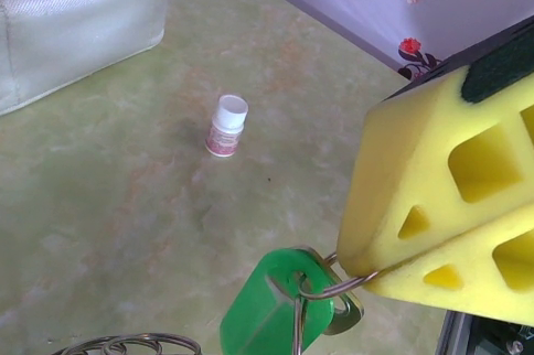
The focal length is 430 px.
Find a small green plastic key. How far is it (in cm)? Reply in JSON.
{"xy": [258, 322], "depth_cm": 11.6}
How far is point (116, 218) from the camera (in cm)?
31.7
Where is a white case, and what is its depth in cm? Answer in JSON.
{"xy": [28, 24], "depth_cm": 30.3}
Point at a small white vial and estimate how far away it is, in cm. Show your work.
Pixel: (228, 118)
Edge pixels: (218, 156), (235, 96)
Span in pixels = √((235 − 218)² + (156 − 96)²) = 62 px
True span ≈ 5.5 cm
Depth = focal length × true span ÷ span in pixels = 430 × 5.5 ÷ 62 = 38.1 cm
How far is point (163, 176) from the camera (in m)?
0.357
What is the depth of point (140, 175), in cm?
34.9
